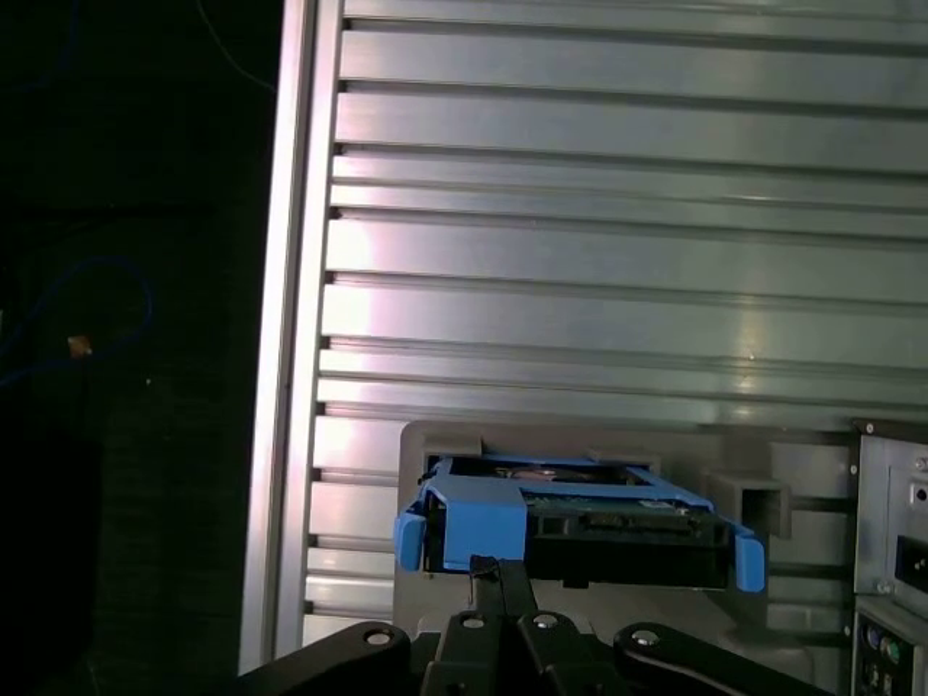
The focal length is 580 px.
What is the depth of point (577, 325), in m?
0.34
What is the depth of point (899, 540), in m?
0.31
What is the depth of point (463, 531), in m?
0.18
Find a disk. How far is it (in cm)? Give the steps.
Position in the image: (609, 527)
Edge pixels: (400, 514), (753, 532)
Span in pixels = √((753 - 400)² + (532 - 514)²) = 353 px
True span ≈ 11.6 cm
Distance from the camera = focal length · true span / span in pixels = 580 · 11.6 / 353 = 19.1 cm
